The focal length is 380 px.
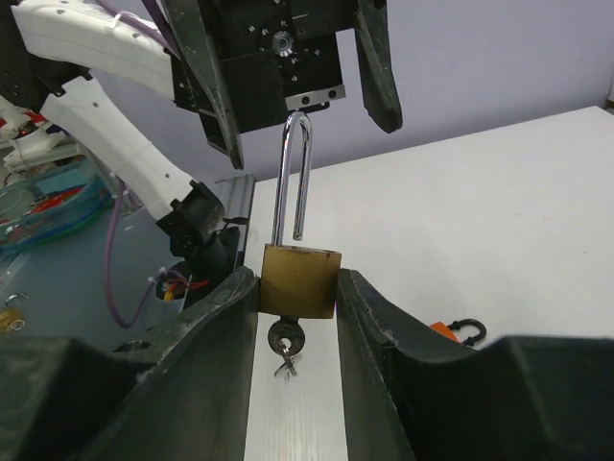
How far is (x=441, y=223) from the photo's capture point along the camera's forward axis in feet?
1.909

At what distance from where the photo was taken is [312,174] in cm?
79.2

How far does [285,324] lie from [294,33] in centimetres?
18.9

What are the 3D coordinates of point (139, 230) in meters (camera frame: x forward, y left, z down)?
(0.784, 0.345, 0.007)

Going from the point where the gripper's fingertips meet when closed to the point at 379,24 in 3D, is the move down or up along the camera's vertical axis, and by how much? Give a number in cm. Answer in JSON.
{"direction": "up", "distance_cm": 13.6}

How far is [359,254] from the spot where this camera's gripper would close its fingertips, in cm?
43.4

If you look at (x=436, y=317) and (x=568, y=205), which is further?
(x=568, y=205)

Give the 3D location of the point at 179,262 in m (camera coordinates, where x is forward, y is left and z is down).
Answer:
(0.667, 0.221, 0.062)

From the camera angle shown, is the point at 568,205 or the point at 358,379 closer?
the point at 358,379

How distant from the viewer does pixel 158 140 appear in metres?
0.793

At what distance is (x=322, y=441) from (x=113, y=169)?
1.358 feet

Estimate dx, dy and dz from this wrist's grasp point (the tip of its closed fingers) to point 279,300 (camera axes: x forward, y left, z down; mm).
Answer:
(-6, 7, 9)

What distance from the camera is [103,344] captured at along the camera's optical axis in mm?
561

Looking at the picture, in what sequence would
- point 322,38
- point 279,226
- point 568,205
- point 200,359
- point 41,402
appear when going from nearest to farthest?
point 41,402, point 200,359, point 279,226, point 322,38, point 568,205

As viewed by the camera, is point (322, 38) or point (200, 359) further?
point (322, 38)

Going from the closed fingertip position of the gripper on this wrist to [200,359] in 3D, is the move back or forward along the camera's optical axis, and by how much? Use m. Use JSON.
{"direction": "back", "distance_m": 0.087}

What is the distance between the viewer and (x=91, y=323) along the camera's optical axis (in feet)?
1.977

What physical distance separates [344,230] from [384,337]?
0.552m

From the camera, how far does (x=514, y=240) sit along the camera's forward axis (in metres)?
0.521

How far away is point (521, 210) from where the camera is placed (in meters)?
0.562

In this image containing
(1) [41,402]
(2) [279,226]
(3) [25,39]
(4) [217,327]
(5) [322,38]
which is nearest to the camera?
(1) [41,402]

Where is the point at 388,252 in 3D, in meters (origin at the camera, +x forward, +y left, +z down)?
(0.565, -0.125, 0.037)

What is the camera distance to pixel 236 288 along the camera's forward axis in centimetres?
11.3

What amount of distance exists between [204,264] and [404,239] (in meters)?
0.308

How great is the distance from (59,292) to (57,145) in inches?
35.69

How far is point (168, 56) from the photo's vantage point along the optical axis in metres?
0.352

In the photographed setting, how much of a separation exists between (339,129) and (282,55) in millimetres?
560
